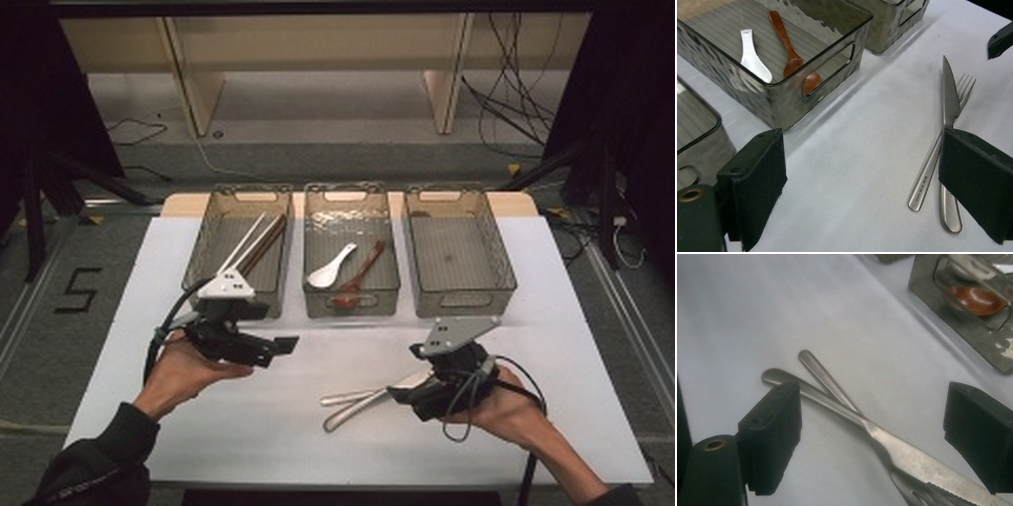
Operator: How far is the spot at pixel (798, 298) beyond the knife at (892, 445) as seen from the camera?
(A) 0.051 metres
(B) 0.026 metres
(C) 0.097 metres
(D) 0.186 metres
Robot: C
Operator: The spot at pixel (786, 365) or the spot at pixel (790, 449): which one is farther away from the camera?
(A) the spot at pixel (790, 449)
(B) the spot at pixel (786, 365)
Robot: B
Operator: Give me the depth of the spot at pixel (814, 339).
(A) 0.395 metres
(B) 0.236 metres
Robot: B
